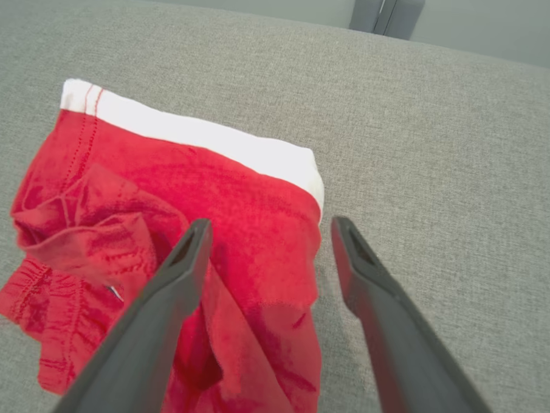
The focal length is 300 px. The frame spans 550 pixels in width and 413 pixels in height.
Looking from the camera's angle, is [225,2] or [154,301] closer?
[154,301]

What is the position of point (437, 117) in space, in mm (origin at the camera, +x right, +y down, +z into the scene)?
(122, -67, 228)

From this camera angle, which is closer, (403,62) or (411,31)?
(403,62)

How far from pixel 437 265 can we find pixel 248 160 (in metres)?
0.13

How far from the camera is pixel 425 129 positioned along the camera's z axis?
0.729 feet

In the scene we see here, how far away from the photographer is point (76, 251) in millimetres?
101

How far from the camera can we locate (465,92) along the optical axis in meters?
0.24

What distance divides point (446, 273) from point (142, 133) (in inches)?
7.36

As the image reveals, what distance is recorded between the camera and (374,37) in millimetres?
279

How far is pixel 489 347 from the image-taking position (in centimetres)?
17.0

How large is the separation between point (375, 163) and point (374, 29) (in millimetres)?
459

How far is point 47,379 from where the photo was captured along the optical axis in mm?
141

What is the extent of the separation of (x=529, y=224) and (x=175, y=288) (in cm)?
22.3

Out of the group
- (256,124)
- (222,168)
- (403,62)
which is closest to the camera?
(222,168)

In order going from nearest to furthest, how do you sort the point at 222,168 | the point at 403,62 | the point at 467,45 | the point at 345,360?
1. the point at 222,168
2. the point at 345,360
3. the point at 403,62
4. the point at 467,45

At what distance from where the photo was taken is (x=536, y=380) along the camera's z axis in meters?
0.17

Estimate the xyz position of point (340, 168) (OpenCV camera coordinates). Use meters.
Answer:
(0.044, -0.026, 0.207)

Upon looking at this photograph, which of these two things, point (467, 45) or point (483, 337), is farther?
point (467, 45)

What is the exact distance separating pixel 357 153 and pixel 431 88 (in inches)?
3.68

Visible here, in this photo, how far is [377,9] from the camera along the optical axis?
504 millimetres

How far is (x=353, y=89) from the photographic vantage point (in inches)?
9.38

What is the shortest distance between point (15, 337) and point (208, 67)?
233 millimetres

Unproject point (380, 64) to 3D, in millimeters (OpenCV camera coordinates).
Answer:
(90, -120, 255)
